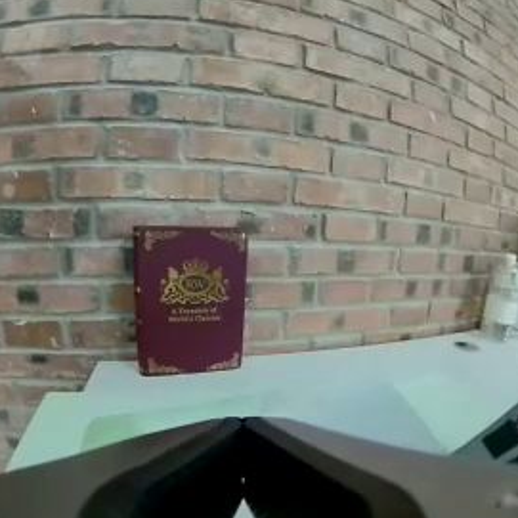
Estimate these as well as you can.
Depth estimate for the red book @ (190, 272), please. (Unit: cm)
39.6 cm
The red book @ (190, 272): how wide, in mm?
153 mm
